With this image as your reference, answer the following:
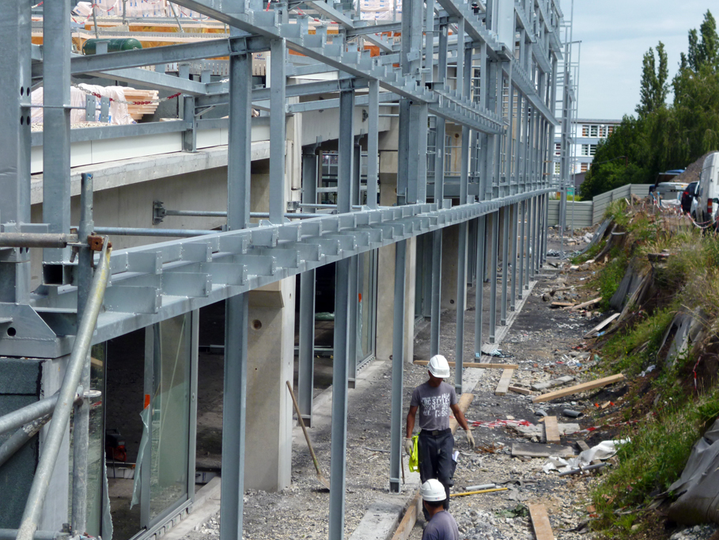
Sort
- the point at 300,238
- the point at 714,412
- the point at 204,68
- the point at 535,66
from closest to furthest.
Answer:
the point at 300,238 < the point at 714,412 < the point at 204,68 < the point at 535,66

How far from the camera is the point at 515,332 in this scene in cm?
2118

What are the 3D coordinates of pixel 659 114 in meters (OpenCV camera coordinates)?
(19.88, -10.31, 56.99)

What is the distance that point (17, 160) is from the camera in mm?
2958

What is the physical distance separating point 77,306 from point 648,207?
3144cm

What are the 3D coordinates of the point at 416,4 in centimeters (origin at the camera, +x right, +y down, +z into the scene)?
(67, -314, 1009)

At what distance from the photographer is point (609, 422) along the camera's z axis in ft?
42.1

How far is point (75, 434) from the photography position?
9.24 ft

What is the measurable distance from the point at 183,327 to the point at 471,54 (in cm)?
815

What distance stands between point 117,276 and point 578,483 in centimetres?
835

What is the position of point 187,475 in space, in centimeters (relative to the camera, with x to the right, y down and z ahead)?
(-199, 238, 993)

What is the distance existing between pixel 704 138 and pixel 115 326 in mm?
57563

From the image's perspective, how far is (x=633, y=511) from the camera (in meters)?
9.01

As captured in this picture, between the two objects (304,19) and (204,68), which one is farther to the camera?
(204,68)

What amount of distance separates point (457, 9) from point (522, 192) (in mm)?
11683

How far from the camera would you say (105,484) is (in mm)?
7802

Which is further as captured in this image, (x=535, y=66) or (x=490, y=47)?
(x=535, y=66)

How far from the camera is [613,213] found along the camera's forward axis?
3827 centimetres

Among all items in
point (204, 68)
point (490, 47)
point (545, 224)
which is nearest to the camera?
point (204, 68)

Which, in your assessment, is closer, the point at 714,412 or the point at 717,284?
the point at 714,412

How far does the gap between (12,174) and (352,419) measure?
1123 cm

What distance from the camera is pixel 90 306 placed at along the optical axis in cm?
266

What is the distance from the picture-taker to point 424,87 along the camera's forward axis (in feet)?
32.9
